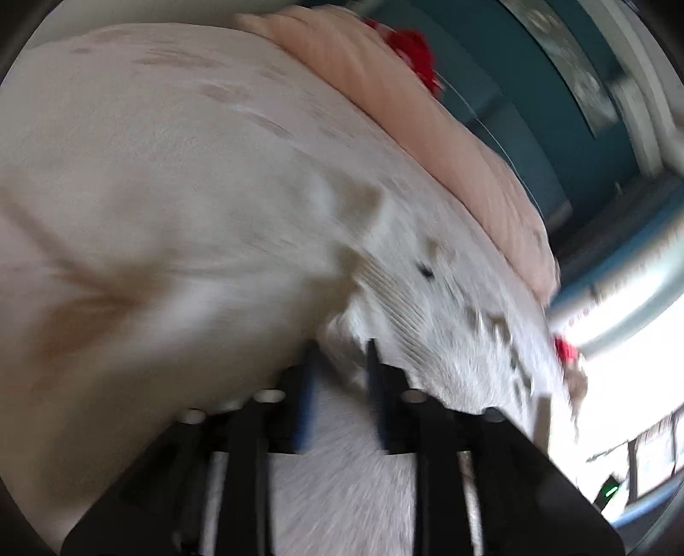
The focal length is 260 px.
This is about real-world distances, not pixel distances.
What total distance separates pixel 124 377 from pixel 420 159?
76.2 cm

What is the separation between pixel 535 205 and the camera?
1.45 metres

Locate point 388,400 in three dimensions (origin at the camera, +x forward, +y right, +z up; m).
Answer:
(0.082, 0.016, -0.040)

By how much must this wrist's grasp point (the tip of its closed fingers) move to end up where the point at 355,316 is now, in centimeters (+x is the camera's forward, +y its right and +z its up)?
(3.2, 1.0, 1.3)

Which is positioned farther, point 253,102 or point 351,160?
point 351,160

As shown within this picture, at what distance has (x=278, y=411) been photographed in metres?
0.07

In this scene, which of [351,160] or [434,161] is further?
[434,161]

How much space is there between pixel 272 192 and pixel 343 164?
0.14 metres

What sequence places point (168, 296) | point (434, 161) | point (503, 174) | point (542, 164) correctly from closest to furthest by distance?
point (168, 296) < point (434, 161) < point (503, 174) < point (542, 164)

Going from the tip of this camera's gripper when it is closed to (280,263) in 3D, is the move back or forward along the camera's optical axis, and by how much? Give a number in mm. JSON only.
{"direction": "forward", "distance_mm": 26}

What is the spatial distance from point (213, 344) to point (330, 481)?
86mm

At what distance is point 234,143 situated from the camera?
0.593ft

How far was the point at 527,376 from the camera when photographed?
1.128ft

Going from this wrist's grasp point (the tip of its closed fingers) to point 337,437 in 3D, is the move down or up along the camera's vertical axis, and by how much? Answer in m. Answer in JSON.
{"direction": "down", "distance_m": 0.046}

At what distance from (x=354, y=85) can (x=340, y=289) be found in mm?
623

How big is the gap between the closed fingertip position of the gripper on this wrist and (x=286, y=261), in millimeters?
64

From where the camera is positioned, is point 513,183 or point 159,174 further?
point 513,183

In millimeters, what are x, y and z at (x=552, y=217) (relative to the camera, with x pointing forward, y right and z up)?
(1486, 1615, 479)

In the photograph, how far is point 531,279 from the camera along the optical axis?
42.77 inches

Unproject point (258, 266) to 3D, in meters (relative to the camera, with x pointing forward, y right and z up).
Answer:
(0.144, -0.046, 0.008)

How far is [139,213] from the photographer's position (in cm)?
10.4

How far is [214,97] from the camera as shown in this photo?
7.65 inches

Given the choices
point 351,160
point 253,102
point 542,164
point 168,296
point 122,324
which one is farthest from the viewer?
point 542,164

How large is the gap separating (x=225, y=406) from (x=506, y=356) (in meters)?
0.37

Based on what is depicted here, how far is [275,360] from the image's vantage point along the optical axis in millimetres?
121

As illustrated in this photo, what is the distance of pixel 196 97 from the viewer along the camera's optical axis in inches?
6.93

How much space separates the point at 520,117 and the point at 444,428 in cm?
191.4
